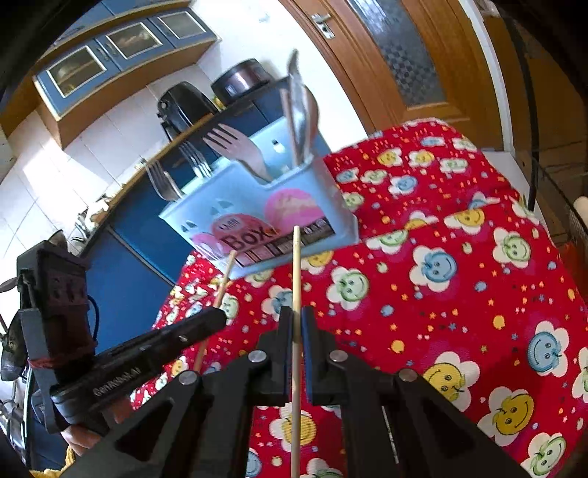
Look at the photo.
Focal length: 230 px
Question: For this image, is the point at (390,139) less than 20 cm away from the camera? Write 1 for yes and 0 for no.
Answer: 0

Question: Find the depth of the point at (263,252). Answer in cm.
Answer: The distance from the camera to the point at (263,252) is 24.8 cm.

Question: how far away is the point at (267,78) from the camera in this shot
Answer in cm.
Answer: The distance from the camera to the point at (267,78) is 97.1 cm.

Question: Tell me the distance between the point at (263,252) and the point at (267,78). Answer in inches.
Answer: In the real scene, the point at (263,252) and the point at (267,78) are separated by 48.4 in, point to point.

